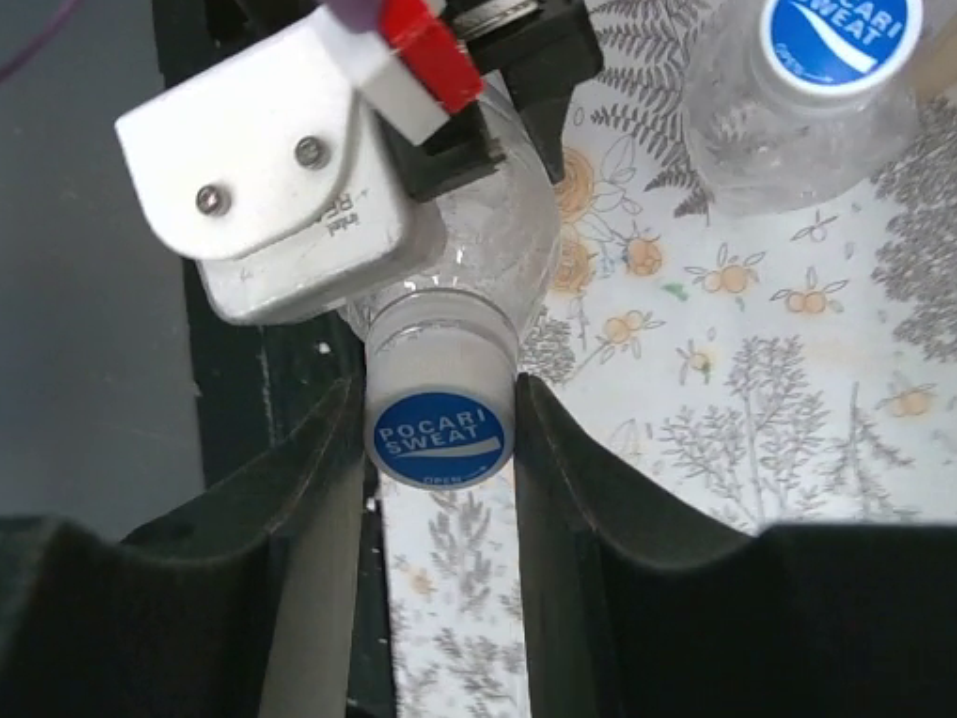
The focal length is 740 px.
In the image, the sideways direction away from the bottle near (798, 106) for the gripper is left.
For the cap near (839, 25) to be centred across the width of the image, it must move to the left.
